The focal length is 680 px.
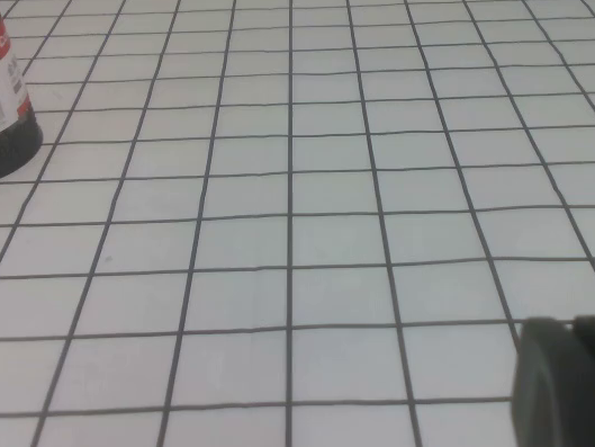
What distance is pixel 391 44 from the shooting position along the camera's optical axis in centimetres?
52.2

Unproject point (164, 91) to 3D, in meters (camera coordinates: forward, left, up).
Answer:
(0.477, 0.092, 0.092)

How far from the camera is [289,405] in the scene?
27.0 cm

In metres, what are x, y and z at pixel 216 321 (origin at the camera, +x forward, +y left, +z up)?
(0.307, 0.037, -0.044)

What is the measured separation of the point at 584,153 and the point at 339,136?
0.145m

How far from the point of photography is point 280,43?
0.531m

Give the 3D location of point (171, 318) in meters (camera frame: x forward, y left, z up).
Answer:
(0.310, 0.057, -0.043)

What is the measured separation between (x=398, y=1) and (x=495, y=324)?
0.371 m

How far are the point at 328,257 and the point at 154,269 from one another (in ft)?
0.283

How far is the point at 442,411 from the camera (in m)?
0.266

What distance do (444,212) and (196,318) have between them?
14.4 centimetres

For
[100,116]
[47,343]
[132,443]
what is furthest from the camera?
[100,116]

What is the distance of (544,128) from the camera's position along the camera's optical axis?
0.423 meters

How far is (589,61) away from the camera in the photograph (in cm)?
49.2

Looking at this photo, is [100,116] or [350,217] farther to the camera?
[100,116]

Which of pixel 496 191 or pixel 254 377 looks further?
pixel 496 191

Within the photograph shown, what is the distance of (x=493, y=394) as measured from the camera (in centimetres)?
27.1

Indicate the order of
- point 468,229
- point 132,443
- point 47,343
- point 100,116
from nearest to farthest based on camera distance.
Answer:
point 132,443 < point 47,343 < point 468,229 < point 100,116

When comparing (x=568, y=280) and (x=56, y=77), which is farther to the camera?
(x=56, y=77)

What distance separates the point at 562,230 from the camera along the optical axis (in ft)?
1.143

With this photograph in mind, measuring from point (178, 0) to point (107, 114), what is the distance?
0.640 ft

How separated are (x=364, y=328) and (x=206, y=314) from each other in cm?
7.2

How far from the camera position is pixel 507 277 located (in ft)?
1.060
